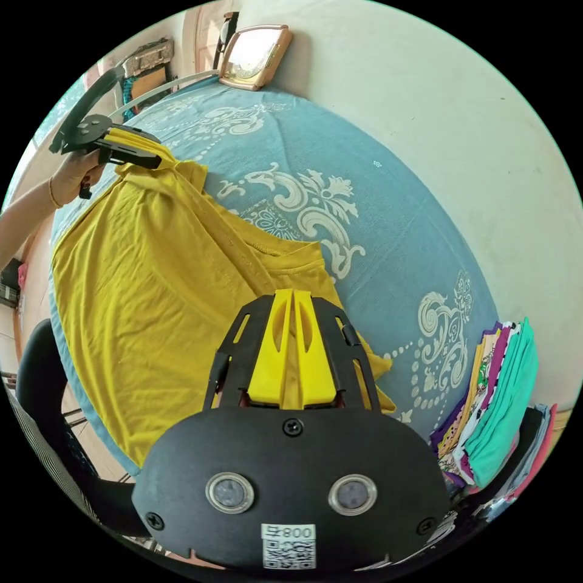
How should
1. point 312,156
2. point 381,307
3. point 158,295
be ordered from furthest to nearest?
1. point 312,156
2. point 381,307
3. point 158,295

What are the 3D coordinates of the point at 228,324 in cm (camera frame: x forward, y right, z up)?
(23.9, -9.8, -4.4)

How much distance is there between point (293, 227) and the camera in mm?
299

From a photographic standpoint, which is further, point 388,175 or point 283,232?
point 388,175

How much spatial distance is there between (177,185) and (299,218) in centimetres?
26.1

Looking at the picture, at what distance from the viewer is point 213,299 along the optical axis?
0.787 ft

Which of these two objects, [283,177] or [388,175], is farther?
[388,175]

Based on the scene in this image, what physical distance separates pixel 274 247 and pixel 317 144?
1.173 feet

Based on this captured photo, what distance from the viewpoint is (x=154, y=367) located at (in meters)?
0.201

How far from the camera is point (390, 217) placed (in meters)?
0.341

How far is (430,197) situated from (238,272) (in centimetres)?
62.4

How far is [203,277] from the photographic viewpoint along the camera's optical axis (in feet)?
0.798

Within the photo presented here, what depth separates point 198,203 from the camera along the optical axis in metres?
0.256

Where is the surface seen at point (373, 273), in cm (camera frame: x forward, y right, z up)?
(30.5, 15.3, 4.1)

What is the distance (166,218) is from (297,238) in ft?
0.834

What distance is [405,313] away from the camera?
30.0 centimetres

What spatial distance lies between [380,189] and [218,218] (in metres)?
0.392

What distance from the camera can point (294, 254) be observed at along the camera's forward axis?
0.267 metres

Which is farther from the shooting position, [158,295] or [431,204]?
[431,204]

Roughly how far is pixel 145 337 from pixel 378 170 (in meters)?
0.660

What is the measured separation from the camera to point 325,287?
0.877 feet

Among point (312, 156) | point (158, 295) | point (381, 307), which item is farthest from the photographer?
point (312, 156)

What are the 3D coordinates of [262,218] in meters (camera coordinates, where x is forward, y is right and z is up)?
(0.293, -0.059, 0.142)
